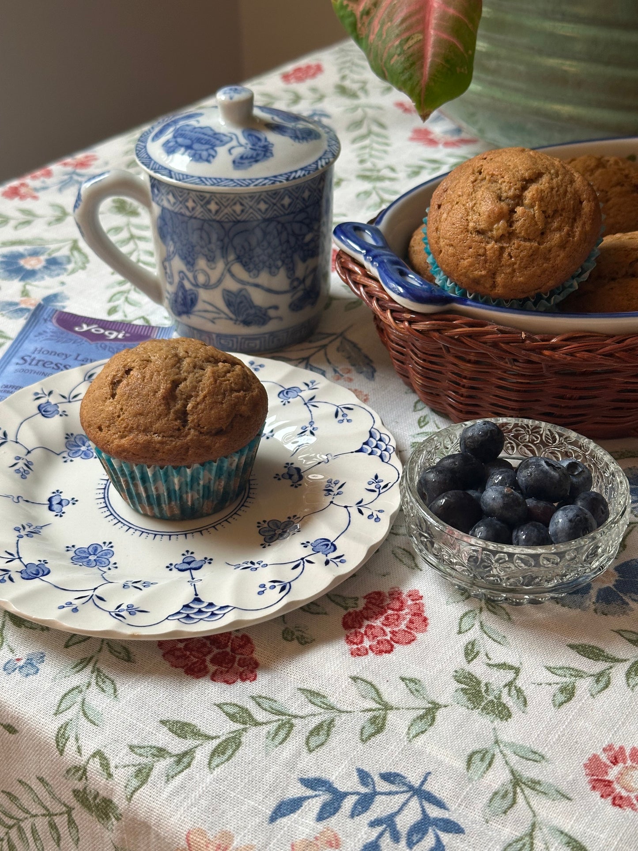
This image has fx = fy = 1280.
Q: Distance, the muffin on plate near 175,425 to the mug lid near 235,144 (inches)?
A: 5.6 in.
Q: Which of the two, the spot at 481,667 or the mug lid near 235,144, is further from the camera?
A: The mug lid near 235,144.
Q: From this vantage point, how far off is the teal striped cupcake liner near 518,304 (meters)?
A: 0.529 m.
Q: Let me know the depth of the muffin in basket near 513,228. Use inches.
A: 20.2 in.
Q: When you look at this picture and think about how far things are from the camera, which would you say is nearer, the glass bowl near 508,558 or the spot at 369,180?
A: The glass bowl near 508,558.
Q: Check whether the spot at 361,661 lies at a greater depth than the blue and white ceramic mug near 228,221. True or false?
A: False.
